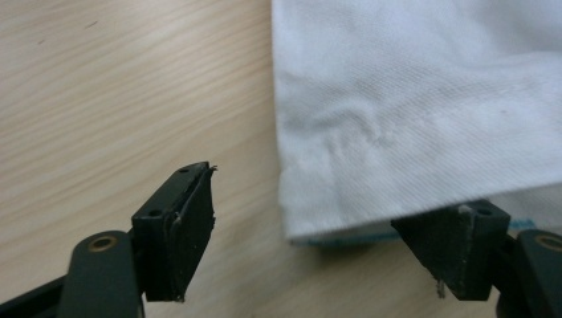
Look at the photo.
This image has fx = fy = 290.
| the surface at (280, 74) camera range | 14.3 cm |
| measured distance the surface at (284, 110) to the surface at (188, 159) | 5.2 cm |
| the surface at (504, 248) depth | 6.8 cm |
